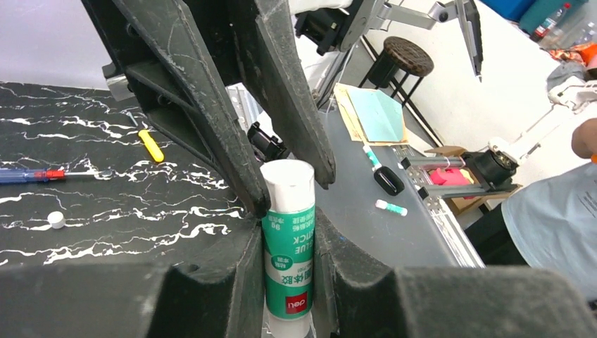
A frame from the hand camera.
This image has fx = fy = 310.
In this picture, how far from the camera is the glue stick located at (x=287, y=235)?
10.4 cm.

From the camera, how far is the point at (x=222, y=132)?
8.9 cm.

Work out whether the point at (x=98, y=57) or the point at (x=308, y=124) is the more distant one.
The point at (x=98, y=57).

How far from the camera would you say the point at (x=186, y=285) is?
3.9 cm.

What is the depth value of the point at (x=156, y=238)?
53.4 cm.

